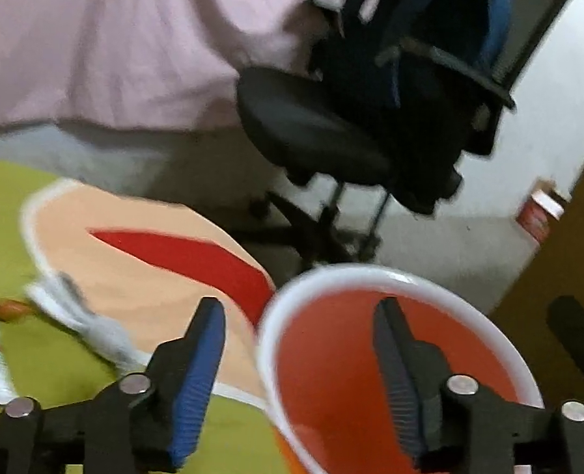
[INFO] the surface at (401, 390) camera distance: 8.3 cm.
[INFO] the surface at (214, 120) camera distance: 101.9 cm.
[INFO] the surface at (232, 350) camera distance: 22.8 cm.
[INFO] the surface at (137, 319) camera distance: 21.6 cm.
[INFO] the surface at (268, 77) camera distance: 83.8 cm.
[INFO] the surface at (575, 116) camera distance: 177.4 cm.
